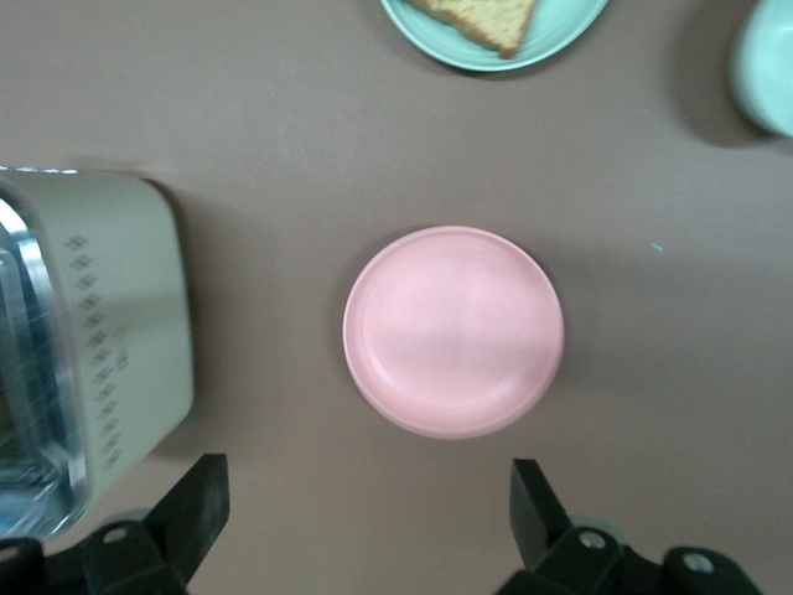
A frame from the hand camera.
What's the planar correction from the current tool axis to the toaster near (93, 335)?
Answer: 20.0 centimetres to the left / 2.6 centimetres up
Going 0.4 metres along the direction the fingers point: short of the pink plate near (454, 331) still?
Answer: no
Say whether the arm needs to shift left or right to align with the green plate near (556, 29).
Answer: right
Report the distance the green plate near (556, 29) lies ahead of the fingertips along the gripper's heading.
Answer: around 24.8 centimetres
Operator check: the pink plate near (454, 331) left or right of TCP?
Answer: right
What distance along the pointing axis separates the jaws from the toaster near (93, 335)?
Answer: around 16.4 centimetres
